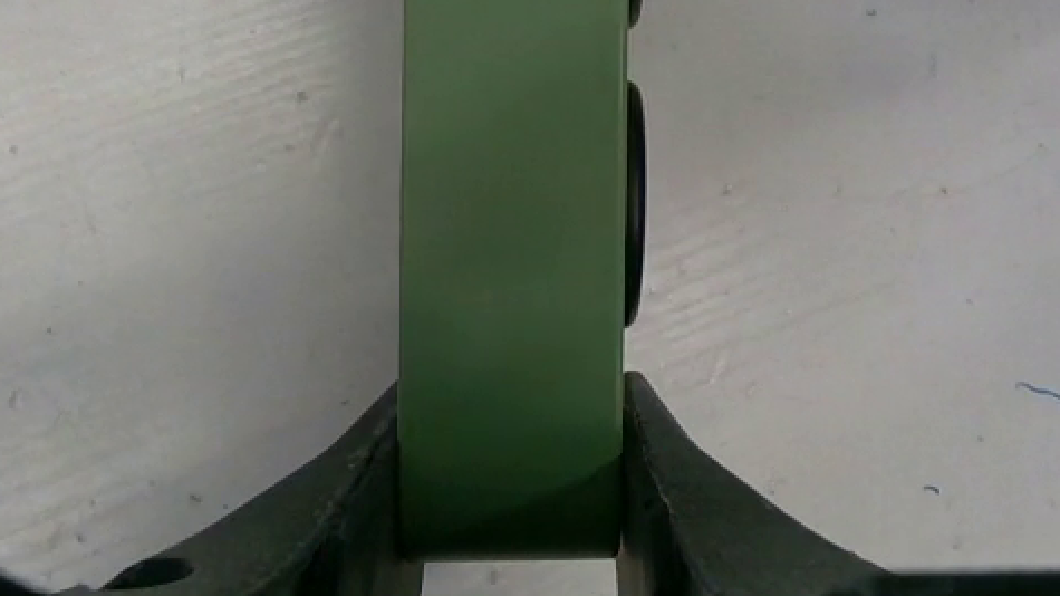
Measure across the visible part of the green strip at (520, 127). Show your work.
Actual size ≈ 2.7 cm
Edges: (404, 126), (622, 129)
Size in the image = √((622 − 404)² + (129 − 126)²) = 218 px
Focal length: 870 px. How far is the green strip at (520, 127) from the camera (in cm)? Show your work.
Distance = focal length × actual size ÷ size in the image = 870 × 2.7 ÷ 218 = 10.8 cm
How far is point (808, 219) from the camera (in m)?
0.21
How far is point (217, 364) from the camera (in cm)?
16.3
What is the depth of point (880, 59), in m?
0.21
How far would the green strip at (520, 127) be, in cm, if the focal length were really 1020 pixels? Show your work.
Distance = focal length × actual size ÷ size in the image = 1020 × 2.7 ÷ 218 = 12.6 cm
